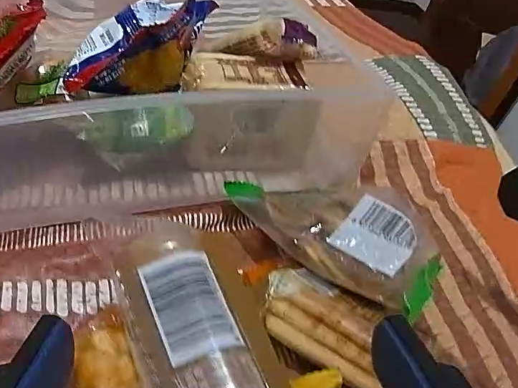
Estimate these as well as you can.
Suppose a sheet of paper hides the photo's right half. Would most of the barcode label near (181, 288) be hidden? No.
Would pulling the barcode label near (181, 288) to the right bring it closer to the centre of the photo? Yes.
